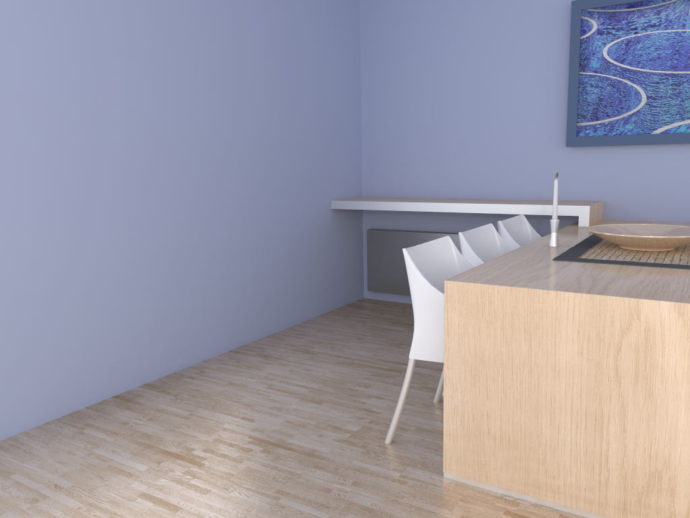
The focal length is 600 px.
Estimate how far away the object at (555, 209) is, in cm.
274.3
